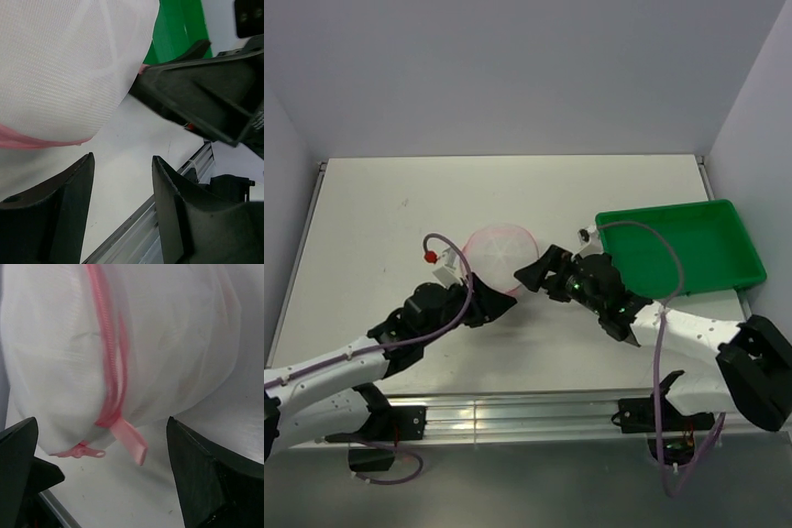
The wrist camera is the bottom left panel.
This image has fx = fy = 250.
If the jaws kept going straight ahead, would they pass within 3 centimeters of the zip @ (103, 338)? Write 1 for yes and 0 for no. 0
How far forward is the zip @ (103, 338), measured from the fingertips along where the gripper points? roughly 1.1 centimeters
